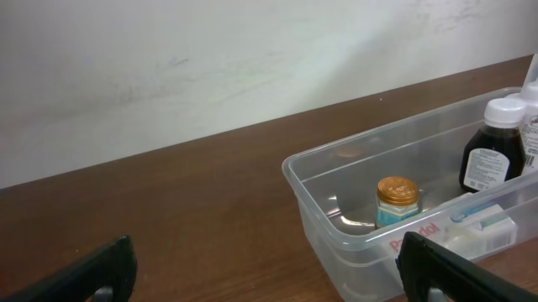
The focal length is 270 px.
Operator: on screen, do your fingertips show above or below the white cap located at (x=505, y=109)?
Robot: Below
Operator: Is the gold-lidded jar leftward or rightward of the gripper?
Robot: Right
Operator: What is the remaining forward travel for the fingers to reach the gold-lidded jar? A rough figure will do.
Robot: 6 inches
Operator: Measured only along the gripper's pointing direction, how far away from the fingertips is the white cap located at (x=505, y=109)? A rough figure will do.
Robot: 7 inches
